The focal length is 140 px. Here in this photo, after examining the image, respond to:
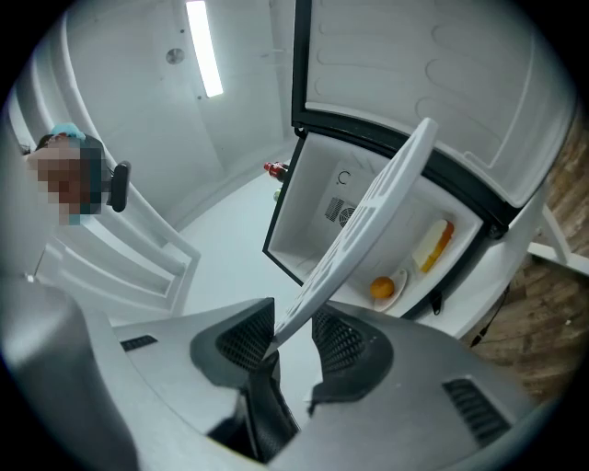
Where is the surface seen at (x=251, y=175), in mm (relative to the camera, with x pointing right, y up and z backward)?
(-697, 913, -2035)

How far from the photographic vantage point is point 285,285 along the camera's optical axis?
90.7 centimetres

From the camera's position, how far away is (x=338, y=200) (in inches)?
19.22

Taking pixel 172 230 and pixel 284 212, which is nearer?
pixel 284 212

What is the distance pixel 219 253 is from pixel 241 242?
0.220m

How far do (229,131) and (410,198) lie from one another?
2431mm

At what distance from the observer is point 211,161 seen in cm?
175.5

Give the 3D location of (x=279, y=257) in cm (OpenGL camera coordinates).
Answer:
(-5.4, -7.8, -44.4)

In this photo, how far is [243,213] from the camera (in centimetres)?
135.0

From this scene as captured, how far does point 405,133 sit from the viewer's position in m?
0.142

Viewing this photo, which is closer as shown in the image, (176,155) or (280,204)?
(280,204)

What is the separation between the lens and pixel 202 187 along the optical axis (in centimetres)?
188.4

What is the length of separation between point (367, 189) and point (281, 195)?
0.284m

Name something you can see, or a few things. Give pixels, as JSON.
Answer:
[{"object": "shelf", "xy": [368, 231]}]

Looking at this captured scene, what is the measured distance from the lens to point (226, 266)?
1035mm

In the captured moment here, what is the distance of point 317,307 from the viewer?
0.272 feet

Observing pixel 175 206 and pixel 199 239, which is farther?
pixel 175 206

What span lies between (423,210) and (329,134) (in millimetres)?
353
